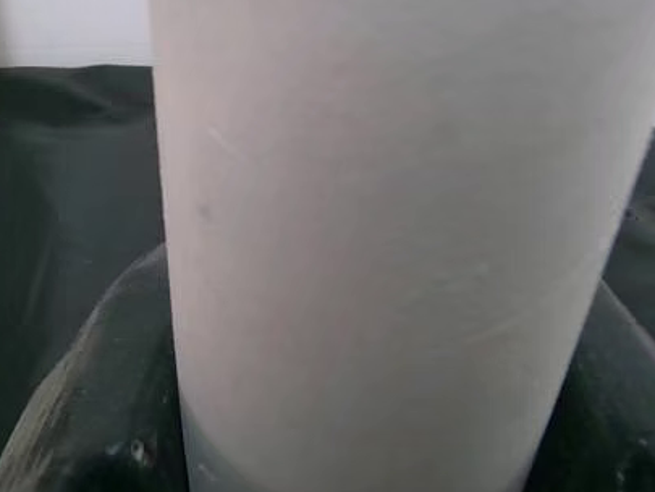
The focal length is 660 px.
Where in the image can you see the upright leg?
(419, 131)

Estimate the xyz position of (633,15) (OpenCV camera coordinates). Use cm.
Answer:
(2.3, -1.7, 4.9)

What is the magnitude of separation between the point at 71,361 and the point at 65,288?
0.222 metres

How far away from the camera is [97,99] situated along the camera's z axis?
0.414 m

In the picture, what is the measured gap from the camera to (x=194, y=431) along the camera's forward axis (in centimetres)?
6.1

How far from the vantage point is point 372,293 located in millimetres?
52

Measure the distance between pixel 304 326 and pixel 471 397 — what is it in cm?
1.5

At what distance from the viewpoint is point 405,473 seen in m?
0.058

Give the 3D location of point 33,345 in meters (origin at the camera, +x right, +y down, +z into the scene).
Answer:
(-0.110, 0.037, 0.238)

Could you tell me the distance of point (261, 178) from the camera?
0.050 m

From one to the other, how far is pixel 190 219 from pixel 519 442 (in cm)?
3.5

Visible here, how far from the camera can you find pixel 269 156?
50 millimetres

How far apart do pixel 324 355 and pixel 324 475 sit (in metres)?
0.012

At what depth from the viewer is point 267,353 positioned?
0.054 meters

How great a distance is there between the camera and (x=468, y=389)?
55 millimetres
